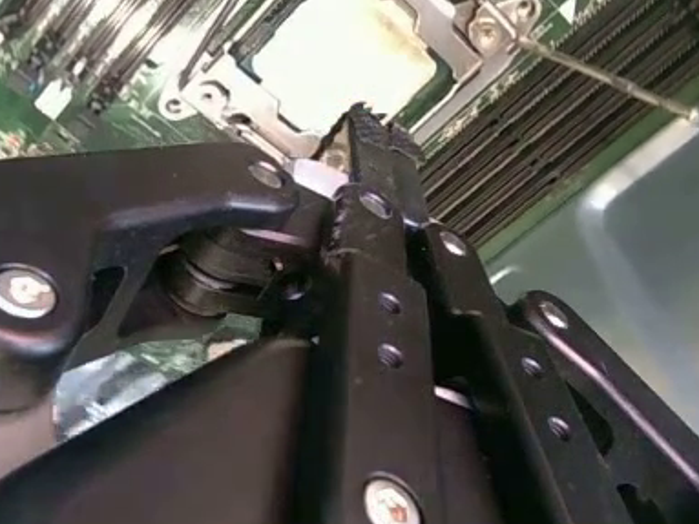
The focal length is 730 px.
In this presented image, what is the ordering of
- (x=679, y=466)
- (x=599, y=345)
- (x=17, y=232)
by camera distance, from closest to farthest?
1. (x=17, y=232)
2. (x=679, y=466)
3. (x=599, y=345)

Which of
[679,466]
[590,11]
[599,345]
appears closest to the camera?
[679,466]

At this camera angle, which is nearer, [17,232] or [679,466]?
[17,232]

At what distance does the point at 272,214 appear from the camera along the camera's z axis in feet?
0.352

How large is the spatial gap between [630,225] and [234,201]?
0.162 metres

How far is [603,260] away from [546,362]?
137mm

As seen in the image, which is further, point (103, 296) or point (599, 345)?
point (599, 345)

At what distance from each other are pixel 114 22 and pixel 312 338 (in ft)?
0.487

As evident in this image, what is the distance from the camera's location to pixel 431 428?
0.077 m

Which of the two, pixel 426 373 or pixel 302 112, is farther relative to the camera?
pixel 302 112

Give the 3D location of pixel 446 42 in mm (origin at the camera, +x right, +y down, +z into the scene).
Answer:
(28, -63, 205)

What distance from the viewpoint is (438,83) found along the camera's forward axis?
214 mm

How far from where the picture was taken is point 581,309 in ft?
0.721

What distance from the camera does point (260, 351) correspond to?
0.084 m

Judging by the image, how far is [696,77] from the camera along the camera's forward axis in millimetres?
221

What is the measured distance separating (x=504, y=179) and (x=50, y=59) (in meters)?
0.146

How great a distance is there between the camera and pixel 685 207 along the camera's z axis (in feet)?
0.707

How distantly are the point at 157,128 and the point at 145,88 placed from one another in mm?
14

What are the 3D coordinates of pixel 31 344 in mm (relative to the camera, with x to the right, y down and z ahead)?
(-29, 7, 65)

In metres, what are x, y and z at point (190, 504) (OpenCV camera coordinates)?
(-0.014, 0.021, 0.063)

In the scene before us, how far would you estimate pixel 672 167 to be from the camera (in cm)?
22.8

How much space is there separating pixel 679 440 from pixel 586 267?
12.8 centimetres

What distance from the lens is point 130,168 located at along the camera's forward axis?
3.73 inches
